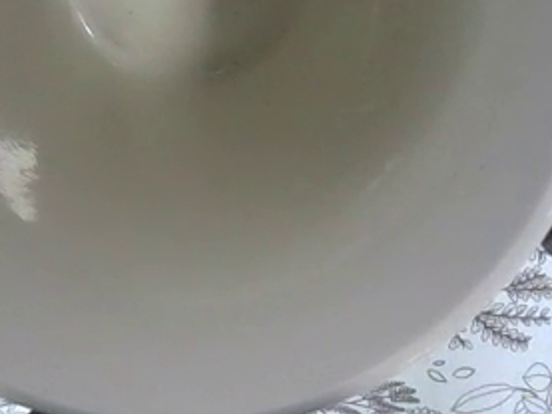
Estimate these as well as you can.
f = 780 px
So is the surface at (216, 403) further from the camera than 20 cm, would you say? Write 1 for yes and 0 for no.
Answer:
0
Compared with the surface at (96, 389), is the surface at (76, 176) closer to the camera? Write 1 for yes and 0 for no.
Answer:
0
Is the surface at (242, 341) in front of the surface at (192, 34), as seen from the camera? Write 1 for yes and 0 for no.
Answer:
1
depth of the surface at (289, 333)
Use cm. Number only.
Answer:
9.0
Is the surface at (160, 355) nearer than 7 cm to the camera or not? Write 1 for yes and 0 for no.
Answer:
0
